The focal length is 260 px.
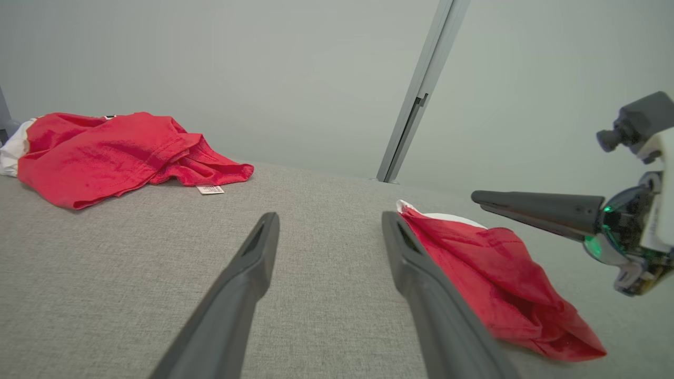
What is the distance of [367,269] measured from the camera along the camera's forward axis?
0.856ft

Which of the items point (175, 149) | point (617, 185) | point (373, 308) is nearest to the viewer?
point (373, 308)

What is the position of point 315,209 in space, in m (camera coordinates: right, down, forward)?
(-0.029, 0.009, 0.331)

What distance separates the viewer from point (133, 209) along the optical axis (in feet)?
0.853

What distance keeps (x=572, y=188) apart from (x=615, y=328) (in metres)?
0.807

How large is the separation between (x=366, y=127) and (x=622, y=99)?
77.4 cm

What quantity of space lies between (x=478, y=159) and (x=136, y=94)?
952mm

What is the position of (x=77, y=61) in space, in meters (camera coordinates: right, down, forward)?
(-0.587, -0.319, 0.543)

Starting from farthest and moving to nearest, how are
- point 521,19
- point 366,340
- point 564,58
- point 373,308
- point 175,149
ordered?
point 564,58
point 521,19
point 175,149
point 373,308
point 366,340

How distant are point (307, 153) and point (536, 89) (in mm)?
659

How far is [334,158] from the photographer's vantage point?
748mm

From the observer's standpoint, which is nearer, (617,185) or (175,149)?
(175,149)

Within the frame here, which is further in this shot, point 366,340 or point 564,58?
point 564,58

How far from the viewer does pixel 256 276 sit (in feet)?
0.257

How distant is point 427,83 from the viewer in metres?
0.670

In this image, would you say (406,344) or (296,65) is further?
(296,65)

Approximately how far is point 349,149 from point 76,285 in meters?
0.636

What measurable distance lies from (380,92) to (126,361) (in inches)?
26.68

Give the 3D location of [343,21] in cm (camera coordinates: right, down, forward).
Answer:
(1.1, -40.4, 56.8)

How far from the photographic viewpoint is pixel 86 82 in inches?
22.38

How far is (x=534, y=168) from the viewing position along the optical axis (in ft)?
2.748

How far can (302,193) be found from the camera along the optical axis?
364mm

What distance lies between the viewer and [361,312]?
8.64 inches
